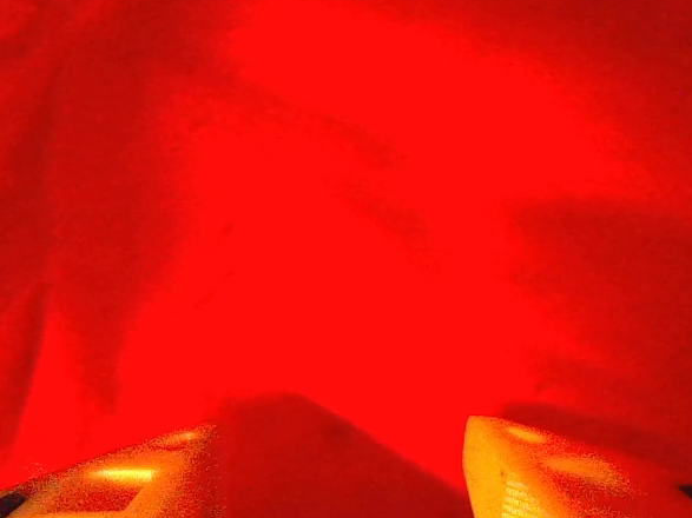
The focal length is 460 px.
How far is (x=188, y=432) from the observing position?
8.3cm

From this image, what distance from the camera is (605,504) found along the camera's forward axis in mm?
60

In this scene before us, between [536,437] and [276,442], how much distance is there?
5.5cm

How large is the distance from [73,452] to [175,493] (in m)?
0.055

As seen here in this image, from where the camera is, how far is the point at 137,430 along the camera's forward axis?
0.105 metres

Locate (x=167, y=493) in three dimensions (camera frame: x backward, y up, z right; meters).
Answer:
(-0.063, -0.033, -0.025)

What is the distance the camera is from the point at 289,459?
10.1cm

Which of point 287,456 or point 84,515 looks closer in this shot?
point 84,515

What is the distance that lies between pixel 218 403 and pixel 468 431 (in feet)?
0.186

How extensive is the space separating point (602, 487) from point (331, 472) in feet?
0.176

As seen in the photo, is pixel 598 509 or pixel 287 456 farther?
pixel 287 456

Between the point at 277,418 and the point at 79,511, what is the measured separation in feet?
0.162

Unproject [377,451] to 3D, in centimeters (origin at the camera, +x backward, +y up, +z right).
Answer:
(-10.1, -4.3, 0.7)

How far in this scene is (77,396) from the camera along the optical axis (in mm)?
108

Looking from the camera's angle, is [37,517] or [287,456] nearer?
[37,517]

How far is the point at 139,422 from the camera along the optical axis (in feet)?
0.349

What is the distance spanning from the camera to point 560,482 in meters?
0.070

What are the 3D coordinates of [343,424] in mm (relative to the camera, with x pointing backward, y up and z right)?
(-104, -38, -1)

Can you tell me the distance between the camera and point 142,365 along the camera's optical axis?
0.111 metres

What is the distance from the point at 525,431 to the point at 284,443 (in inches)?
2.02

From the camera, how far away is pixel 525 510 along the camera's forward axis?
0.213 feet
